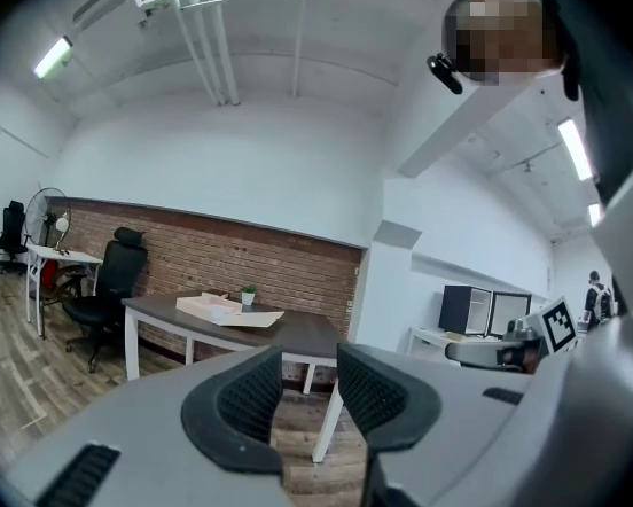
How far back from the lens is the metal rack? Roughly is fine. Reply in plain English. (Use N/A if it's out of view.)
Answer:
N/A
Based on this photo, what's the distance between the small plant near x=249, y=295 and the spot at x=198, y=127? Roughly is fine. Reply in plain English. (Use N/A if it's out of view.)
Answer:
Around 188 cm, point to point.
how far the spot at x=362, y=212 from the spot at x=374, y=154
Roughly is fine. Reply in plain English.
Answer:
About 73 cm, straight-line.
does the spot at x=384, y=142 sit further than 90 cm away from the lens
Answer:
yes
